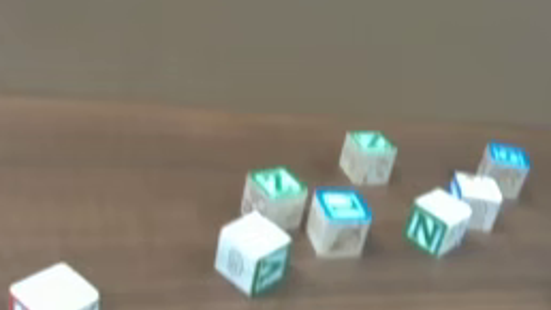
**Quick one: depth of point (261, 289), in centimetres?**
Approx. 40.3 centimetres.

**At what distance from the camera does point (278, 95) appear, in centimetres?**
Approx. 60.5 centimetres.

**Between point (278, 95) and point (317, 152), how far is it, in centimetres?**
Approx. 6.8 centimetres.

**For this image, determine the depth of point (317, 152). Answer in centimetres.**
Approx. 57.1 centimetres.

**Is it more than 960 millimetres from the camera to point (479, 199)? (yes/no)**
No.

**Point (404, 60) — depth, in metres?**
Approx. 0.615 metres.

